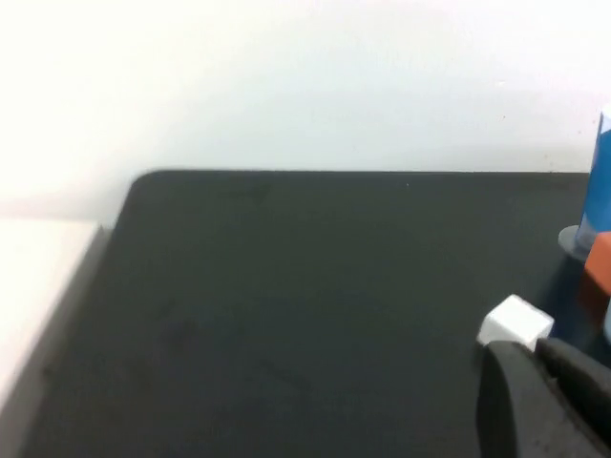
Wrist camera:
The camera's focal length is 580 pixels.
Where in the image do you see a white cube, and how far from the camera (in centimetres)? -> 516,323, 42.0 centimeters
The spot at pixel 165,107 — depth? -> 59.7 centimeters
